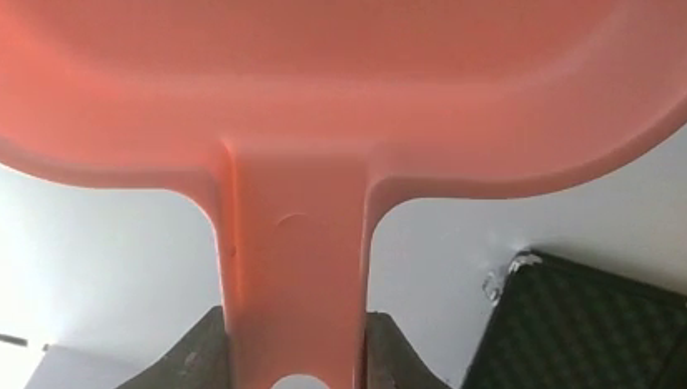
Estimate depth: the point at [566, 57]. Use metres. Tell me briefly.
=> The depth of the point at [566, 57] is 0.129 metres.
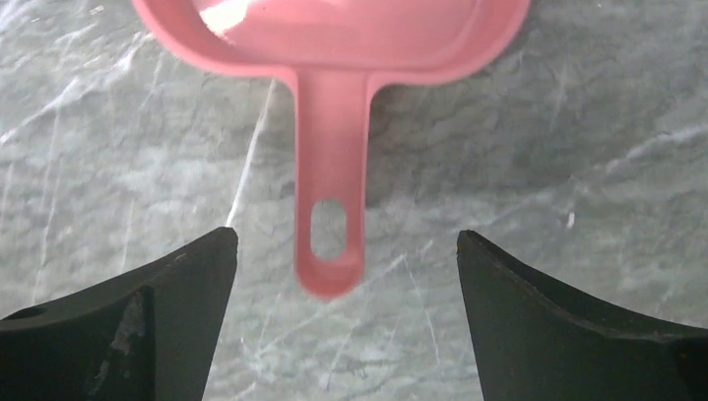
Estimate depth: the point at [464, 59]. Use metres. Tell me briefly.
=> The depth of the point at [464, 59] is 0.154 metres.
